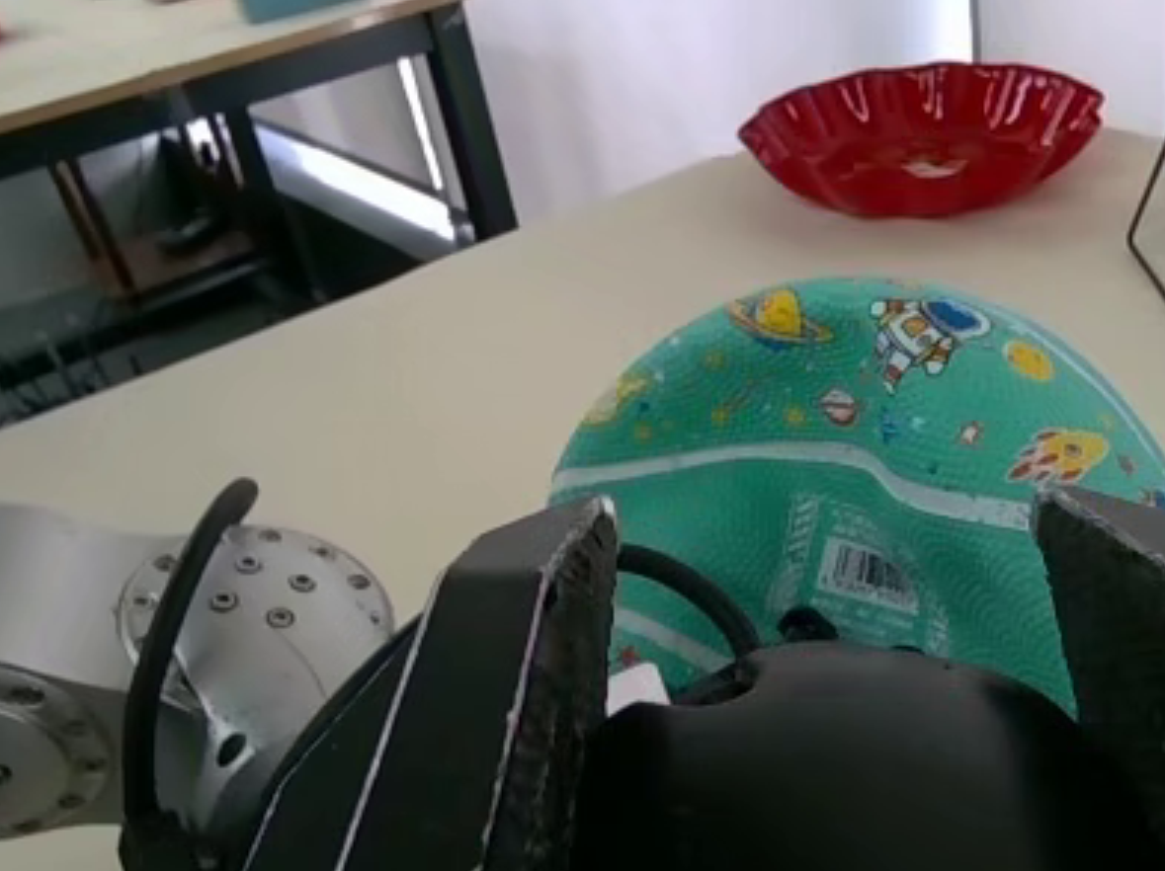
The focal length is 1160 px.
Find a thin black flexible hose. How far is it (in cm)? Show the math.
Location: (226, 511)
Edge pixels: (125, 808), (223, 491)
Size in pixels = √((223 − 125)² + (808 − 491)²) = 332 px
Real size ≈ 6.9 cm
Distance from the camera = focal length × real size / size in pixels = 1160 × 6.9 / 332 = 24.1 cm
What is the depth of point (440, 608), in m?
0.072
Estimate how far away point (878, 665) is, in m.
0.086
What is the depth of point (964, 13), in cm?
103.3
